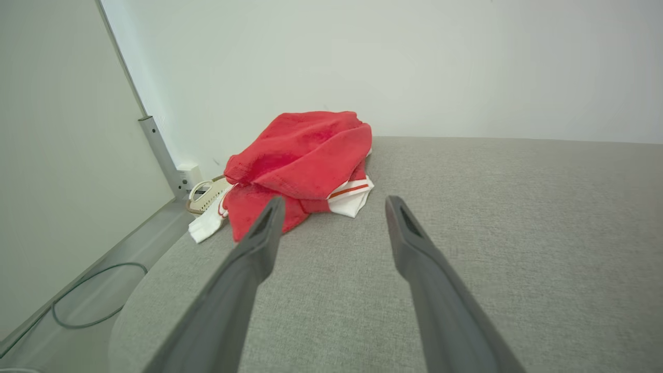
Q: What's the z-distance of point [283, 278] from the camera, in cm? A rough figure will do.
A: approx. 23 cm
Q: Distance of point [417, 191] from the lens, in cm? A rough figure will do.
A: approx. 30 cm
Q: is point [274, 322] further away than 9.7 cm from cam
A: yes
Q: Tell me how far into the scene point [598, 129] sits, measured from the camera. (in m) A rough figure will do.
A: approx. 0.52 m
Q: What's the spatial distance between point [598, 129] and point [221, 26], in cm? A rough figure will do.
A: approx. 93 cm
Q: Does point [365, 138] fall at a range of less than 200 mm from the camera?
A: no
